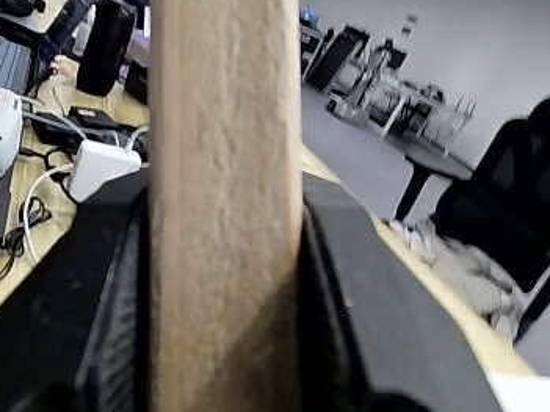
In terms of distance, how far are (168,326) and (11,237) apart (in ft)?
1.723

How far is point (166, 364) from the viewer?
0.224 feet

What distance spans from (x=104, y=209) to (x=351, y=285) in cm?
4.0

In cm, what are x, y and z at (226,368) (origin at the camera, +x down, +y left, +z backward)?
(2.3, 0.7, -7.0)

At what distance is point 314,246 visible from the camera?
71mm

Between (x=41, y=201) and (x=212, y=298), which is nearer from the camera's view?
(x=212, y=298)

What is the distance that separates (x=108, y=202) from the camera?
0.249ft

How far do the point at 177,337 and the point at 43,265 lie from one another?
0.021m

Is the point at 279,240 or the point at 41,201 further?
the point at 41,201

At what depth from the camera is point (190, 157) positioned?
70 millimetres

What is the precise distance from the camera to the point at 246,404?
0.229 ft

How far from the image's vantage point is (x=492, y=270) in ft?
5.851

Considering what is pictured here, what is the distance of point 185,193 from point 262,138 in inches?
0.57

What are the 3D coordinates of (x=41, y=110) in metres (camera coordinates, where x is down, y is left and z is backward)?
(-0.172, 0.420, -0.805)

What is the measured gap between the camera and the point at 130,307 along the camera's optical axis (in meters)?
0.064

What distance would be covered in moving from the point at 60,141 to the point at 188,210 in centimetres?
75.6

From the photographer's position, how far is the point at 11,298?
5.9 centimetres

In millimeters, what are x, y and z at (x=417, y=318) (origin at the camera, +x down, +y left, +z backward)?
(14, -17, -62)

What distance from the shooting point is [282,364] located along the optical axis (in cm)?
7.1

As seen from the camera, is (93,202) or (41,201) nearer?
(93,202)
